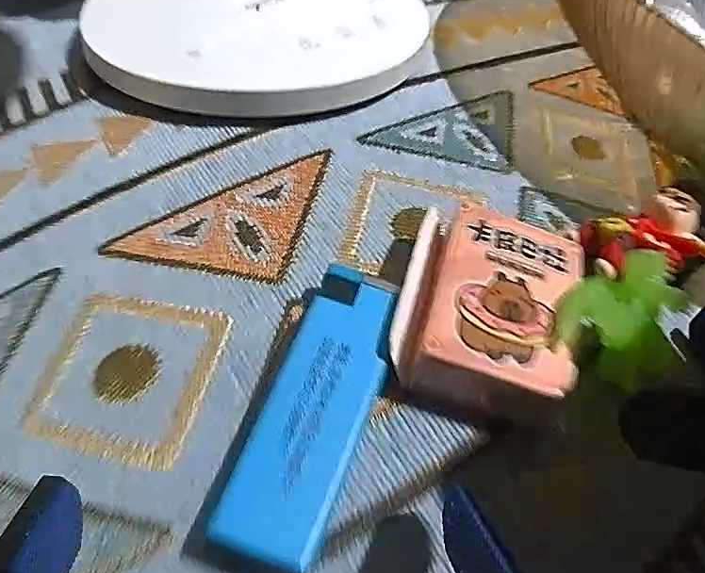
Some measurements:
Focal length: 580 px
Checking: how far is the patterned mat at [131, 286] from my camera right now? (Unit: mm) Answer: 156 mm
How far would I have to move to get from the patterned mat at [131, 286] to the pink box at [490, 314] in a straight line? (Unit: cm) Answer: 9.8 cm
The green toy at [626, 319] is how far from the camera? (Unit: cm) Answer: 13.7 cm
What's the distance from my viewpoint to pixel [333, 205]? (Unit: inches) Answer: 7.3 in
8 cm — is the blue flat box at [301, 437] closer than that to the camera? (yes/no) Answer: no
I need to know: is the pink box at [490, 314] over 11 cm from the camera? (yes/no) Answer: yes
